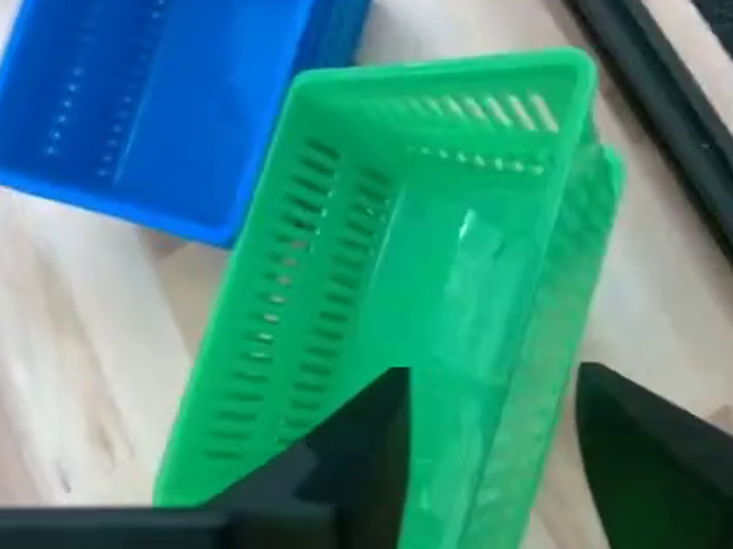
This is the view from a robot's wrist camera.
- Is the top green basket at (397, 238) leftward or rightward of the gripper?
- Left.
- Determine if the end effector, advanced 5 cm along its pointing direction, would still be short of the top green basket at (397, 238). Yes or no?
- Yes.
